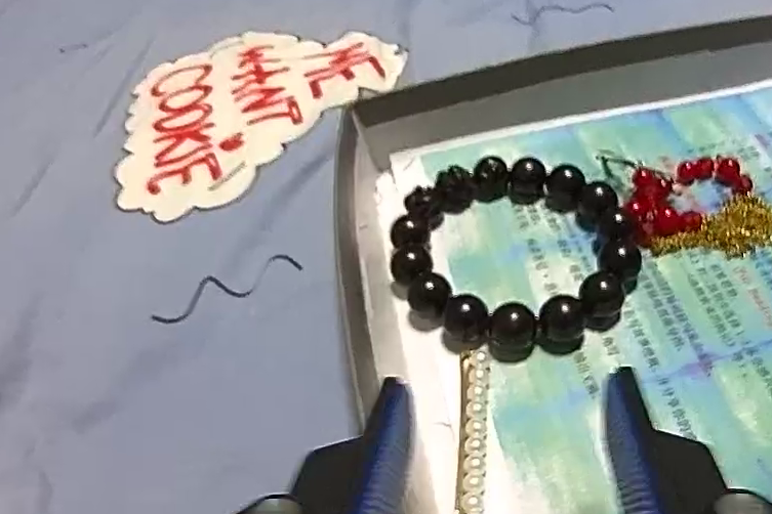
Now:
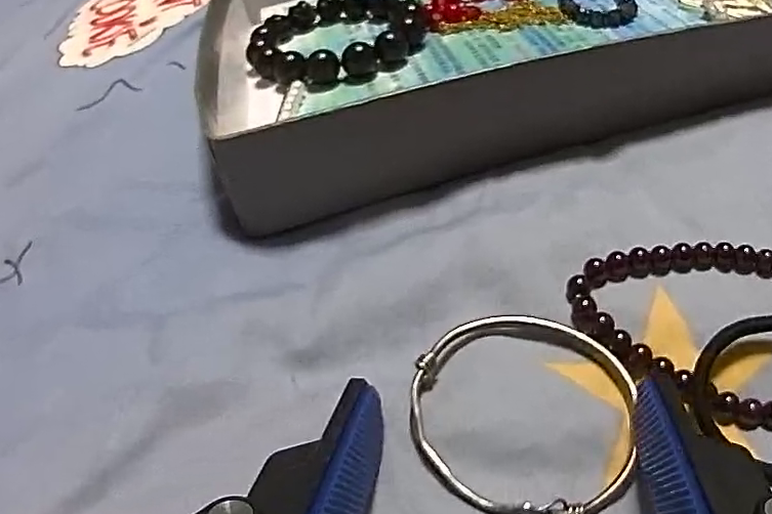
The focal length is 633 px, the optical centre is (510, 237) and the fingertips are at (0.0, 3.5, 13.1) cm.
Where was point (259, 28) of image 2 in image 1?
[403, 215]
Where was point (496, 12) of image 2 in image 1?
[717, 218]
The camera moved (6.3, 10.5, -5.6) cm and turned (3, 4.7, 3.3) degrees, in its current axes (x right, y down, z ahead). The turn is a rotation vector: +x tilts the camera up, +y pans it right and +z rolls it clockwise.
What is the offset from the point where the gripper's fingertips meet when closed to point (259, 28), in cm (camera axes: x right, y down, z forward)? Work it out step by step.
Same point in image 1: (403, 215)
Lens distortion: too large to triangulate
Estimated depth ≈ 26.8 cm
Right of the camera ≈ -11.7 cm
Down from the camera ≈ -9.8 cm
From the fingertips = (right, down, depth) - fingertips = (-11.7, -9.8, 26.8) - (0.0, 3.5, 13.1) = (-11.7, -13.3, 13.7) cm
Would closing now pinch that exact spot? no
